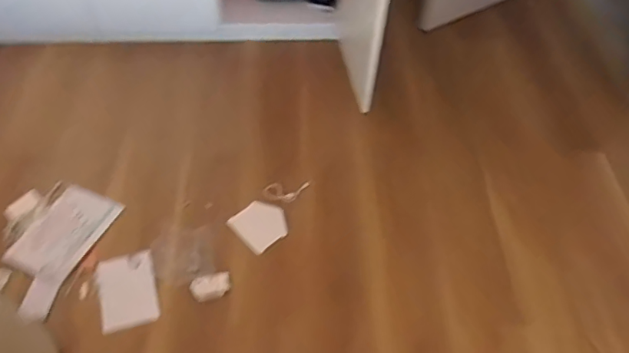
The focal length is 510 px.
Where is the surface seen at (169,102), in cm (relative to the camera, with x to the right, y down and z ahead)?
(-57.5, -29.3, 199.0)

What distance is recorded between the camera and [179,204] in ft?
5.13

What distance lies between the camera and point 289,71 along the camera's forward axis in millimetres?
2058

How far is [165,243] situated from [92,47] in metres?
1.05

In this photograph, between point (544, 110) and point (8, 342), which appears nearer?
point (8, 342)

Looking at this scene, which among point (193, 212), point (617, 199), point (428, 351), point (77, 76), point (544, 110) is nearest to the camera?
point (428, 351)

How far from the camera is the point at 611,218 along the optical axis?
1744mm

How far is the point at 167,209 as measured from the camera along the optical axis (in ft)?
5.08

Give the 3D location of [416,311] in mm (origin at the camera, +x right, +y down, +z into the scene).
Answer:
(283, 375, 1417)

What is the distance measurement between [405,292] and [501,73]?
1270 mm

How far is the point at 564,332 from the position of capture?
1.40 m

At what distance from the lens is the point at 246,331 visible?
4.552 feet

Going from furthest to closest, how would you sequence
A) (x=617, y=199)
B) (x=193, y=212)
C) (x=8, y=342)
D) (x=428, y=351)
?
(x=617, y=199) → (x=193, y=212) → (x=428, y=351) → (x=8, y=342)

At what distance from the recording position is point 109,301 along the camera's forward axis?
1.39 m

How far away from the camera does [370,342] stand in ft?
4.54

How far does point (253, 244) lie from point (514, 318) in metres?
0.76

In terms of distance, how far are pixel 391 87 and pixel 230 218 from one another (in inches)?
34.33

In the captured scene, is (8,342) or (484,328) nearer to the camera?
(8,342)

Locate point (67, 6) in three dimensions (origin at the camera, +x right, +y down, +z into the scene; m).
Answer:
(-0.968, -0.666, 1.957)

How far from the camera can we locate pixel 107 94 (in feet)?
6.53

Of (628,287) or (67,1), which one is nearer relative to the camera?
(628,287)

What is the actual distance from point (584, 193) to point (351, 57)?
1.11 m

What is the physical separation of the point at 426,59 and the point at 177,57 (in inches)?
42.38
